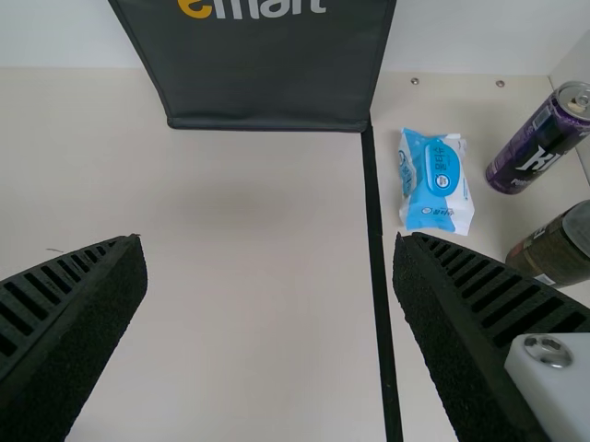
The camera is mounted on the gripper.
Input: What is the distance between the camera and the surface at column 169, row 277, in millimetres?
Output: 446 millimetres.
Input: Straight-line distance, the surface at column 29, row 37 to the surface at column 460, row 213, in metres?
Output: 0.678 metres.
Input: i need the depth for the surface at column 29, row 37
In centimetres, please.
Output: 54.9 centimetres.
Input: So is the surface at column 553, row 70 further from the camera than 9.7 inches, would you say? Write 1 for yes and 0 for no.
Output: 1
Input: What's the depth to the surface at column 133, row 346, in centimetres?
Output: 41.1 centimetres.
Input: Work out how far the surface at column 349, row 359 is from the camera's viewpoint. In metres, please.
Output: 0.408 metres.
